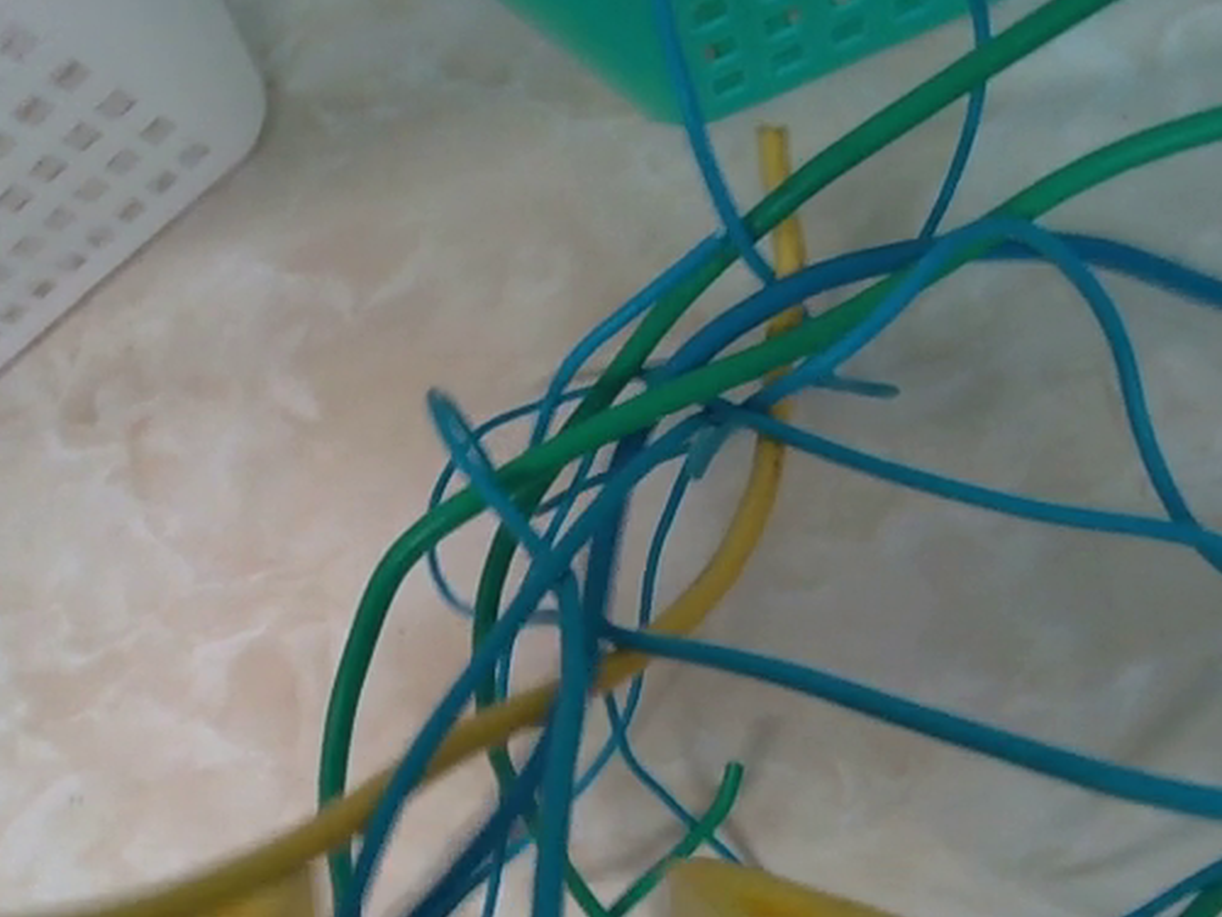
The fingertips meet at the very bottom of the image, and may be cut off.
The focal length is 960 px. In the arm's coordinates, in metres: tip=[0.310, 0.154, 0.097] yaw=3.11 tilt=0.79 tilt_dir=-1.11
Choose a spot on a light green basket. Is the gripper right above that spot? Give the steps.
Light green basket: at (774, 18)
Spot straight below the gripper: (698, 843)
Error right in the picture ≈ 0.027 m
Error up in the picture ≈ 0.132 m
Picture right, in the arm's axes = (cos(yaw), sin(yaw)) = (cos(3.11), sin(3.11)) = (-1.000, 0.032)
Picture up, in the arm's axes = (-sin(yaw), cos(yaw)) = (-0.032, -1.000)
Move = error right × picture right + error up × picture up = 0.027 × (-1.000, 0.032) + 0.132 × (-0.032, -1.000) = (-0.031, -0.131) m
Goal = tip + move = (0.310, 0.154) + (-0.031, -0.131) = (0.279, 0.023) m
Length of the move = √((-0.031)² + (-0.131)²) = 0.135 m
Lined up (within 0.02 m)? 0.135 ≥ 0.02, so no
